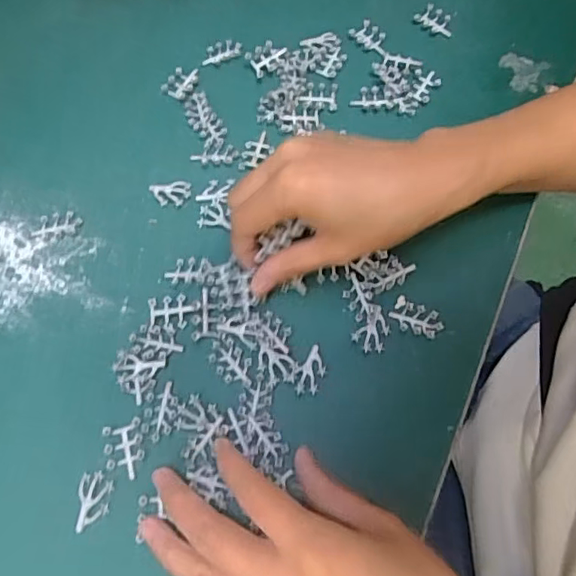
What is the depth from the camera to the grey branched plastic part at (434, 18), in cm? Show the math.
Edge pixels: (415, 14), (451, 37)
Actual span across the line of sight ≈ 3.1 cm
Span in pixels = √((451 − 415)² + (37 − 14)²) = 43 px
Focal length ≈ 560 px
Depth = focal length × actual span ÷ span in pixels = 560 × 3.1 ÷ 43 = 40.4 cm
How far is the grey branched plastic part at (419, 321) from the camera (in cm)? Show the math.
Edge pixels: (389, 311), (443, 330)
Actual span across the line of sight ≈ 3.2 cm
Span in pixels = √((443 − 389)² + (330 − 311)²) = 57 px
Depth = focal length × actual span ÷ span in pixels = 560 × 3.2 ÷ 57 = 31.4 cm
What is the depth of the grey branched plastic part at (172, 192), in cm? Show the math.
Edge pixels: (149, 191), (191, 185)
Actual span across the line of sight ≈ 2.6 cm
Span in pixels = √((191 − 149)² + (191 − 185)²) = 42 px
Depth = focal length × actual span ÷ span in pixels = 560 × 2.6 ÷ 42 = 34.7 cm
